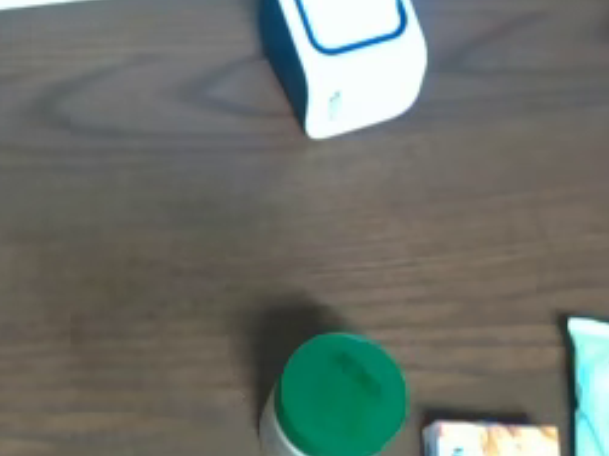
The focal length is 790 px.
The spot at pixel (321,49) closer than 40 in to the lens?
Yes.
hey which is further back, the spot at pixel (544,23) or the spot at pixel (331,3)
spot at pixel (544,23)
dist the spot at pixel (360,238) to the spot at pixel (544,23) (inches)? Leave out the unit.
10.1
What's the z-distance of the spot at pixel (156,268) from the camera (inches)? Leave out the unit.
20.5
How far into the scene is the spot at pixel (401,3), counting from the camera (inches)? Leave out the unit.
22.5
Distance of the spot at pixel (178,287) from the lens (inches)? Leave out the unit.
20.3
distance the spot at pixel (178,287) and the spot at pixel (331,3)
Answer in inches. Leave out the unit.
8.5
